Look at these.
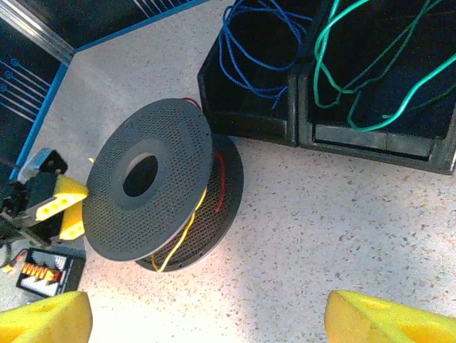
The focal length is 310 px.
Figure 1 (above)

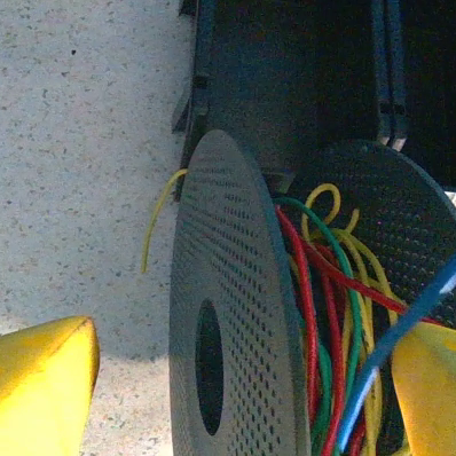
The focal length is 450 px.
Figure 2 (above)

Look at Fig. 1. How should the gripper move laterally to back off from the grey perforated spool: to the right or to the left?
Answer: Right.
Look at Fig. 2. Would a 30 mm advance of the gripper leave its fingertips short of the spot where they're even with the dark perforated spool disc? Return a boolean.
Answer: True
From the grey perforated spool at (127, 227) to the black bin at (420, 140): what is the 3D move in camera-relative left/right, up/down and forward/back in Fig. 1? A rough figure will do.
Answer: Right: 238 mm / up: 75 mm / back: 103 mm.
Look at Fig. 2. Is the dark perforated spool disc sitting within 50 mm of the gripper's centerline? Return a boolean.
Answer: True
